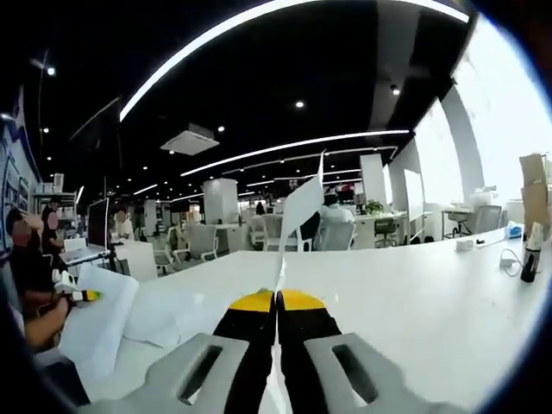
- I'm trying to figure out how much farther back point (383, 121) is than point (424, 266). Any idea?
- 2.61 m
- I'm trying to figure out how much farther back point (416, 137) is than point (429, 214). Any idea?
- 0.91 m
- I'm trying to figure out how much farther back point (205, 136) is than point (179, 295). Any idea?
- 2.53 m
